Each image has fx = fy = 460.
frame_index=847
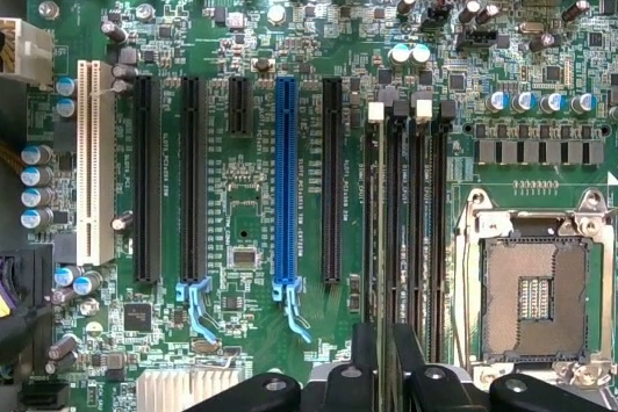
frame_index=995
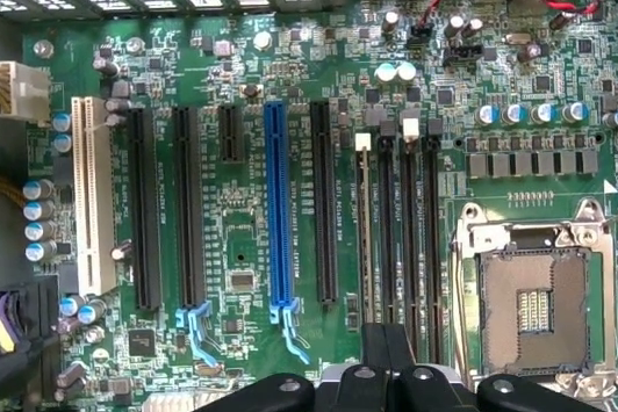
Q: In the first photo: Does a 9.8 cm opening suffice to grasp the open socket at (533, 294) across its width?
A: Yes.
